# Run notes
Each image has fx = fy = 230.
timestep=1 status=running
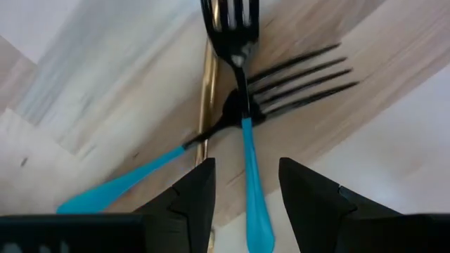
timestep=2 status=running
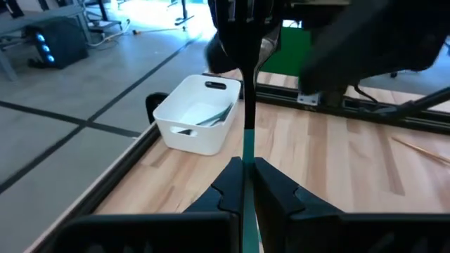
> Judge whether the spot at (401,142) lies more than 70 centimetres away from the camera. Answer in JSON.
{"estimate": false}
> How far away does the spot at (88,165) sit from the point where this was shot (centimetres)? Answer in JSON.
{"estimate_cm": 155.6}
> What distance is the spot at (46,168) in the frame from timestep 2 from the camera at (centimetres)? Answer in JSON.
{"estimate_cm": 154.4}
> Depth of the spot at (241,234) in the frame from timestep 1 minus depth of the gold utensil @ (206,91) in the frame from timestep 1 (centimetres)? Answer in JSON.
{"estimate_cm": 3.6}
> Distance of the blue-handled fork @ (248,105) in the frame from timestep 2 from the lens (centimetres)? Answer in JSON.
{"estimate_cm": 10.6}
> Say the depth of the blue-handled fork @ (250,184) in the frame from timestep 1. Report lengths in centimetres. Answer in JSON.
{"estimate_cm": 12.7}
